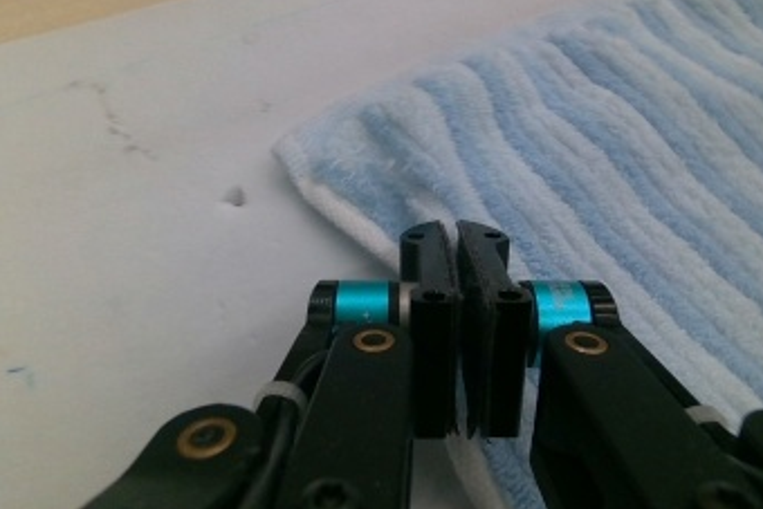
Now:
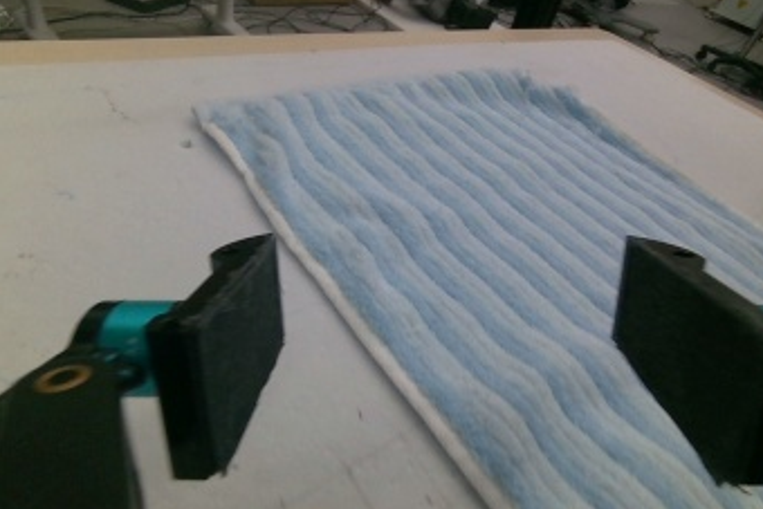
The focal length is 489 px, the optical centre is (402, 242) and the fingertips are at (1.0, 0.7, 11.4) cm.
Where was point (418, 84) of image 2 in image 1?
out of view
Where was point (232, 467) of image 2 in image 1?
out of view
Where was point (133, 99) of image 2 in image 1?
[145, 100]
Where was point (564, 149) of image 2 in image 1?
out of view
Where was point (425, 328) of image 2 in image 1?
out of view
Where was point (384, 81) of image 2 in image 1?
[605, 1]
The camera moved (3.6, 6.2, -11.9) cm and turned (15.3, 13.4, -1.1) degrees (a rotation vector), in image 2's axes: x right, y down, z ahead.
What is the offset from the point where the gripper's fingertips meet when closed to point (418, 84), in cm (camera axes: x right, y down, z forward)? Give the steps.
In image 1: out of view, so can't triangulate
Depth ≈ 34.4 cm
Right of the camera = (x − centre x) × depth / focal length = (418 − 402) × 34.4 / 489 = 1.1 cm
Down from the camera = (y − centre y) × depth / focal length = (84 − 242) × 34.4 / 489 = -11.1 cm
Offset = (right, down, depth) − fingertips = (1.1, -11.1, 34.4) − (1.0, 0.7, 11.4) = (0.1, -11.8, 23.0) cm
Between the fingers? no
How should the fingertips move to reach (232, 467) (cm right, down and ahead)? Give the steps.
In image 1: out of view, so can't triangulate
Depth ≈ 13.2 cm
Right of the camera = (x − centre x) × depth / focal length = (232 − 402) × 13.2 / 489 = -4.6 cm
Down from the camera = (y − centre y) × depth / focal length = (467 − 242) × 13.2 / 489 = 6.1 cm
Offset = (right, down, depth) − fingertips = (-4.6, 6.1, 13.2) − (1.0, 0.7, 11.4) = (-5.6, 5.4, 1.8) cm
Between the fingers? no
